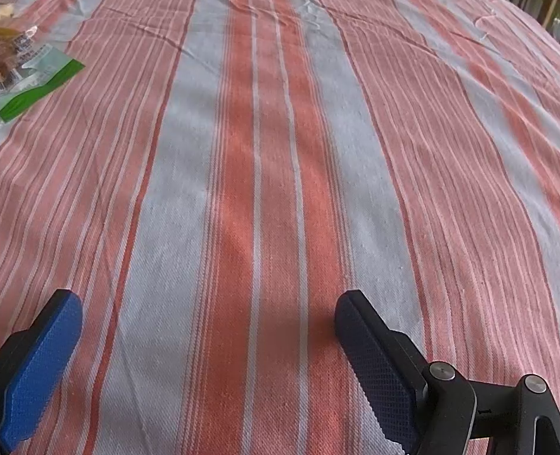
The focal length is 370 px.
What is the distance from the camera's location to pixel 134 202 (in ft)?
0.42

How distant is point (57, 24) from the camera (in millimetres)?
198

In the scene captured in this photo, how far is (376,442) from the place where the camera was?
0.321 ft

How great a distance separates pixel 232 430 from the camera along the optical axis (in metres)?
0.09

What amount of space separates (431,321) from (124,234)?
0.376ft

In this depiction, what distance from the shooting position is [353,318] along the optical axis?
104mm

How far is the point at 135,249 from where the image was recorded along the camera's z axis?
119mm

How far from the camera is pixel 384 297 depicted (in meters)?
0.12

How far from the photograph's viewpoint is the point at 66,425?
0.08 m

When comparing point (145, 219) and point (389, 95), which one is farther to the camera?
point (389, 95)

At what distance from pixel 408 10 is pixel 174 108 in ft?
0.90

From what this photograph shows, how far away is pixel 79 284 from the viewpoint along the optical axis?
0.11 meters

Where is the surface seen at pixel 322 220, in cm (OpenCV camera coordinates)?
(1.6, -0.3, 13.9)

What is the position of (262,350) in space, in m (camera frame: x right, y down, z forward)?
(-0.004, 0.038, 0.109)

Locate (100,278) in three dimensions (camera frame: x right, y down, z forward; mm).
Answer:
(-59, 18, 111)

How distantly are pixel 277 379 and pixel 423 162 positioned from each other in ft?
0.40

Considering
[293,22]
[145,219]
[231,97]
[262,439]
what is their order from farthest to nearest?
1. [293,22]
2. [231,97]
3. [145,219]
4. [262,439]

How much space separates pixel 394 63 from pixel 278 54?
83mm

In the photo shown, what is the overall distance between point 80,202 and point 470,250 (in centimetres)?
16.0

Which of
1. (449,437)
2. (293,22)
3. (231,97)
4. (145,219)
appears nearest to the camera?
(449,437)

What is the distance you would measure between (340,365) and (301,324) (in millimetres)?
19

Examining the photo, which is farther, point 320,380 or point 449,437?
point 320,380
